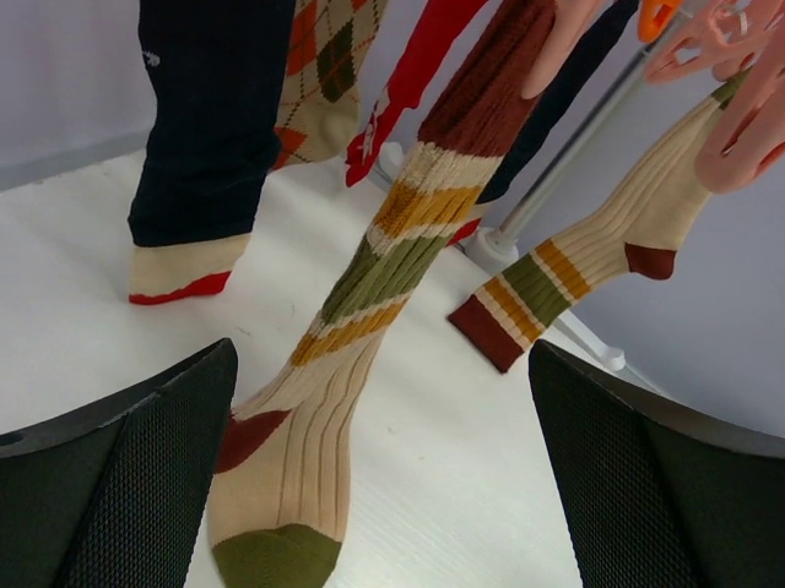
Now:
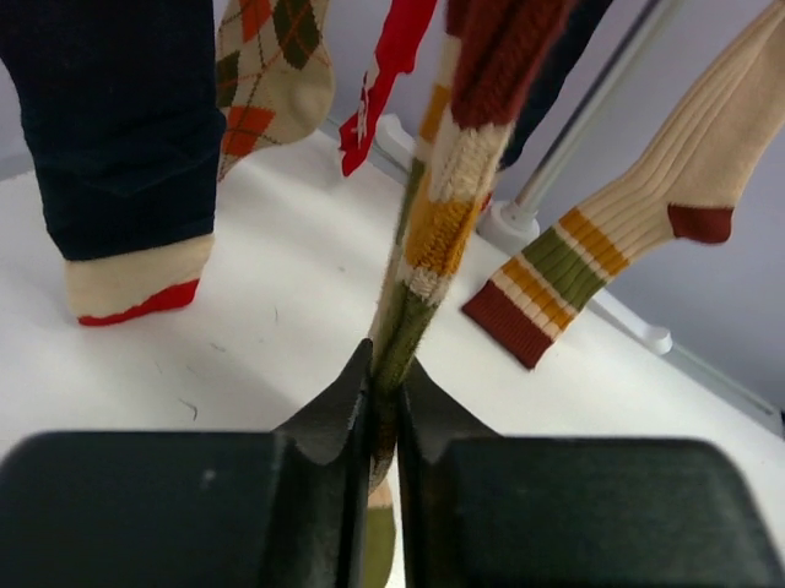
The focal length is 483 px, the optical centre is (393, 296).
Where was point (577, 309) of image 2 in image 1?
[545, 325]
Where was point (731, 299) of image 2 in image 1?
[677, 329]
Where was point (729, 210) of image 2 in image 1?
[672, 252]
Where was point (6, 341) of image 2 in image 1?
[70, 309]
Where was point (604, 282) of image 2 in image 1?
[569, 304]
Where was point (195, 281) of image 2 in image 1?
[228, 272]
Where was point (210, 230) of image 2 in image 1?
[249, 230]
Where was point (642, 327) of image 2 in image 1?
[600, 347]
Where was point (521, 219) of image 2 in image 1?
[503, 245]
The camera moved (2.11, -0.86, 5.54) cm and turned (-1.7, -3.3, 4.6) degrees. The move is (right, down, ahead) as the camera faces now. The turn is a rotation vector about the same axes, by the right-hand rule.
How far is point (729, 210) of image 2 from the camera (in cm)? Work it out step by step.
Match in image 1: (672, 252)
Lens distortion: small
Without the rotation = (672, 252) rotated by (1.7, 3.3, -4.6) degrees = (706, 211)
Disparity in x = 706 - 729 = -23 px
Pixels from centre = 706 - 393 = 313 px
Depth = (focal length × move right - pixels from centre × move ahead) / disparity = (483 × 2.11 - 313 × 5.54) / (-23) = (1019.13 - 1734.02) / (-23) = -714.89 / (-23) = 31.1 cm
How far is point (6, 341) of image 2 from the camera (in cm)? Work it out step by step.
Match in image 1: (70, 309)
Lens distortion: small
Without the rotation = (70, 309) rotated by (1.7, 3.3, -4.6) degrees = (111, 318)
Disparity in x = 111 - 6 = 105 px
Pixels from centre = 111 - 393 = -282 px
Depth = (focal length × move right - pixels from centre × move ahead) / disparity = (483 × 2.11 - (-282) × 5.54) / 105 = (1019.13 - (-1562.28)) / 105 = 2581.41 / 105 = 24.6 cm
